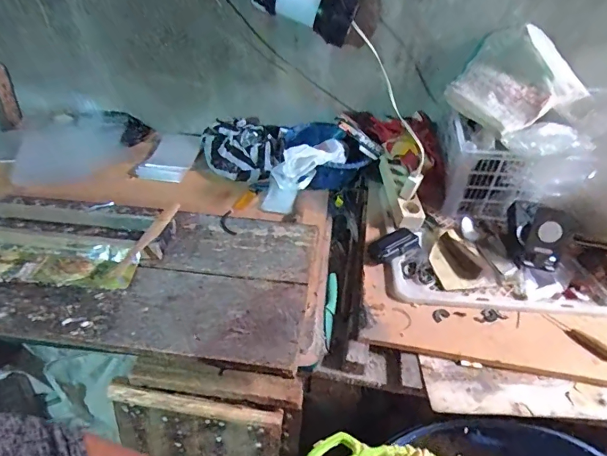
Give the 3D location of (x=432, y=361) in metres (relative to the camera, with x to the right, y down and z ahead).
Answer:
(0.222, 0.231, 0.722)

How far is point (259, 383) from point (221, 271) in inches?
8.55

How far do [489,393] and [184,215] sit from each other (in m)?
0.689

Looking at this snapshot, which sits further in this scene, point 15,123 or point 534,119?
point 15,123

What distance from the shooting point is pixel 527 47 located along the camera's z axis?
0.928 m

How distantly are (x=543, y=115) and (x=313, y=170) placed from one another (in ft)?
1.666

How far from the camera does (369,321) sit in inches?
29.77

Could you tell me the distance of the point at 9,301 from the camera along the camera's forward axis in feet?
2.454

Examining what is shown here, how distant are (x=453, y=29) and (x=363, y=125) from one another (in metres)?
0.297

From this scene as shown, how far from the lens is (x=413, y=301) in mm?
792

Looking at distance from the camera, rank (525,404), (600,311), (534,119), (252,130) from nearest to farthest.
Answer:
(525,404) → (600,311) → (534,119) → (252,130)

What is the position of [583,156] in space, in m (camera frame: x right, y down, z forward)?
(0.549, -0.139, 0.821)

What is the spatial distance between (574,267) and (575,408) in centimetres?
29.3

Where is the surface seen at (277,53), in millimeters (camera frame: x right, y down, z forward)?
(-69, -459, 1102)

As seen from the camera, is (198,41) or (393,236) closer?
(393,236)

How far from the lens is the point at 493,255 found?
885 millimetres

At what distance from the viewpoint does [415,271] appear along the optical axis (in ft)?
2.741

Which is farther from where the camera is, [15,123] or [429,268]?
[15,123]

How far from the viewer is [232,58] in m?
1.172

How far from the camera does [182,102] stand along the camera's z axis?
1429 millimetres

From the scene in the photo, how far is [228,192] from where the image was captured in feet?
3.493

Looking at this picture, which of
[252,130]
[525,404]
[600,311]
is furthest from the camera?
[252,130]

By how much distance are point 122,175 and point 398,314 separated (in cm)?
78.5
